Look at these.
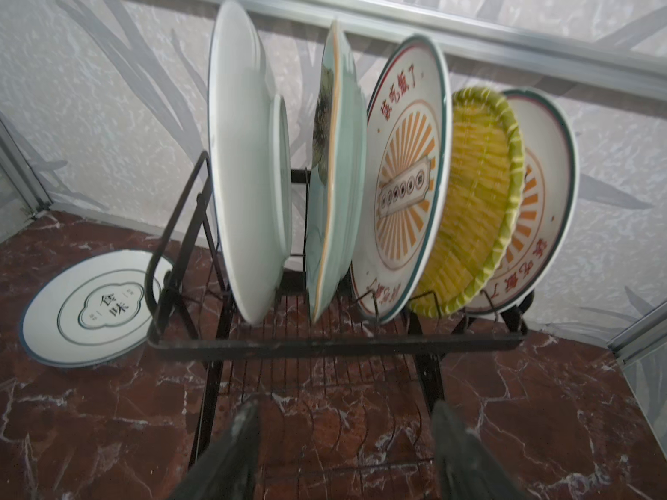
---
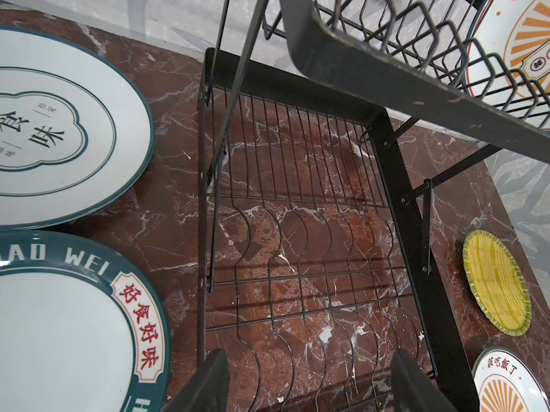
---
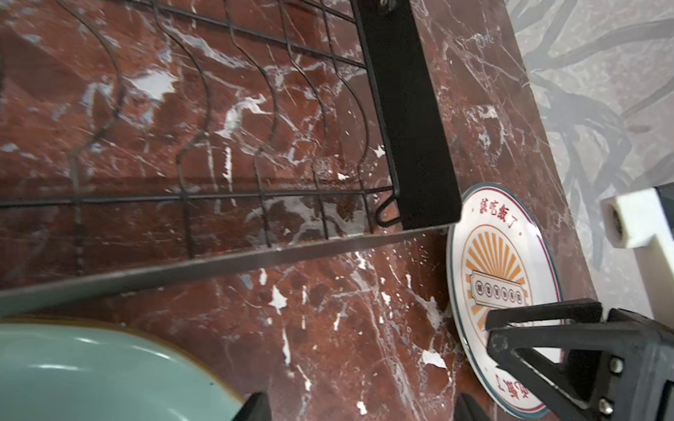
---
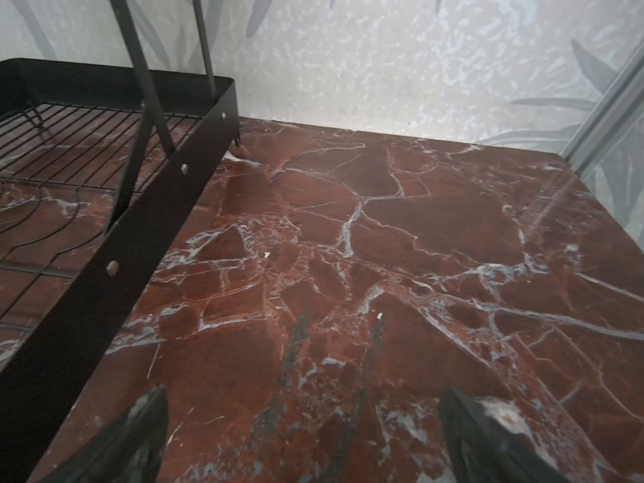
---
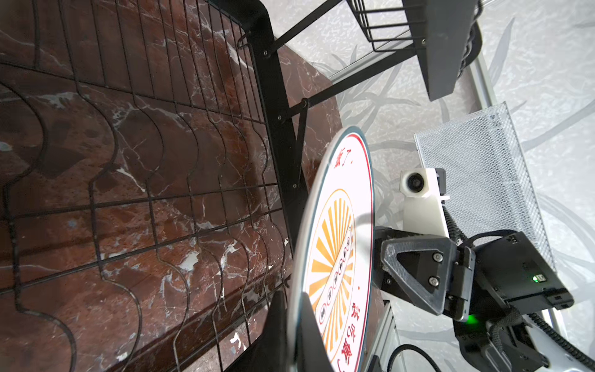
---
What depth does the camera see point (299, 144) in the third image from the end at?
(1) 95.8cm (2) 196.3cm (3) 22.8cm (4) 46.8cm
3
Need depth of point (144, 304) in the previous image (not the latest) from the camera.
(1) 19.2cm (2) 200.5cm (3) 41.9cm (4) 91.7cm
1
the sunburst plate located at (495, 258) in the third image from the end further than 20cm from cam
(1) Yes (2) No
1
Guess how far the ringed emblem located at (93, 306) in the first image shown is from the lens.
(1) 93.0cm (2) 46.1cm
2
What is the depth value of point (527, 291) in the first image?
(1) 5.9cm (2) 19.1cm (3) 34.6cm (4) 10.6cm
2
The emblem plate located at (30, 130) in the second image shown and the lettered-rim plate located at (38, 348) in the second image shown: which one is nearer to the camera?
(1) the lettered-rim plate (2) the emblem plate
1
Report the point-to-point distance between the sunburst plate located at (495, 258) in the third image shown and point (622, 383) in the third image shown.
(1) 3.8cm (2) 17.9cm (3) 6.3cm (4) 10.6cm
2
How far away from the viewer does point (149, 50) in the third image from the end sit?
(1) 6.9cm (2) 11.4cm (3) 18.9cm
3
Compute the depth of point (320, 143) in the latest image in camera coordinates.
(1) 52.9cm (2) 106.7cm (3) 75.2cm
1
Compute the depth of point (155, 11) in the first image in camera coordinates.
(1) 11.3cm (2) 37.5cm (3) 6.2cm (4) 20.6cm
2
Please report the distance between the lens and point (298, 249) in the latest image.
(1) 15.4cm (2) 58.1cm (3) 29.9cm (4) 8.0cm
4
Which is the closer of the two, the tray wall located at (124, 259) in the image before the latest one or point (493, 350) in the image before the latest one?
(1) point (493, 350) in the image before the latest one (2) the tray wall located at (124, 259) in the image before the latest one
2
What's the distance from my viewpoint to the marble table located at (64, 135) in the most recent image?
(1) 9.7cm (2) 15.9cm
2
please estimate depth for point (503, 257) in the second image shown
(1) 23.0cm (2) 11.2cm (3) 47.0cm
3
